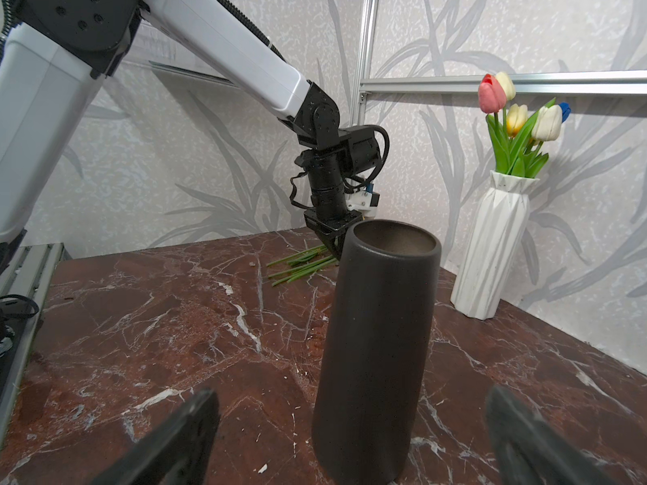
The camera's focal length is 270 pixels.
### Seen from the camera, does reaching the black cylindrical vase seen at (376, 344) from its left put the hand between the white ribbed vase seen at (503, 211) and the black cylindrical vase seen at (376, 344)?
no

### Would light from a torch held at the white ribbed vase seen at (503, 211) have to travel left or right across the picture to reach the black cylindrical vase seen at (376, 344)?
left

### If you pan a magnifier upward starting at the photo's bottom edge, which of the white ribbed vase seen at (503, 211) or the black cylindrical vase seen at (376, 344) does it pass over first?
the black cylindrical vase

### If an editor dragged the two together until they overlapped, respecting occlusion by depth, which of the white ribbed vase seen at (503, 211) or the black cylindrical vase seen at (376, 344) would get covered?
the white ribbed vase

